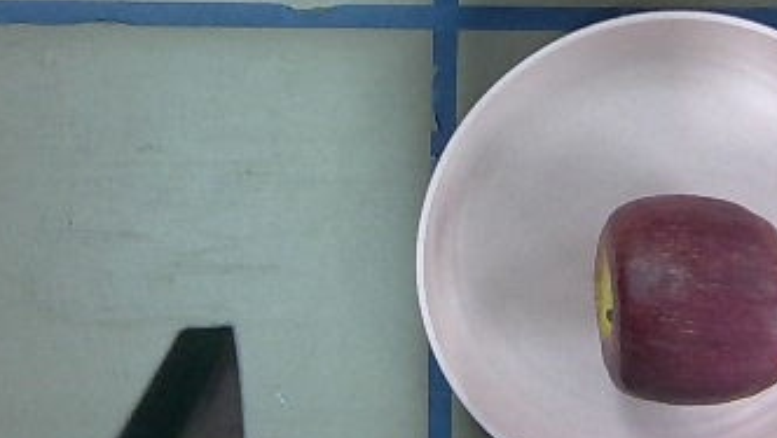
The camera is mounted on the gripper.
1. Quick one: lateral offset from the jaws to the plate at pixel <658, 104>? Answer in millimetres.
right 51 millimetres
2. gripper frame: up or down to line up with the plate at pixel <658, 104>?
down
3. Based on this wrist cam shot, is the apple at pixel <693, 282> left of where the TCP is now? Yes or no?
no
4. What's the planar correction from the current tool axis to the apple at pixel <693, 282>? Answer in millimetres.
right 54 millimetres, down 70 millimetres
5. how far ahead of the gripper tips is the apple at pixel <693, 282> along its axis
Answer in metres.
0.21 metres
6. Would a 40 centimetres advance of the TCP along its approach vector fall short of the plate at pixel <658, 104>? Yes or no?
no
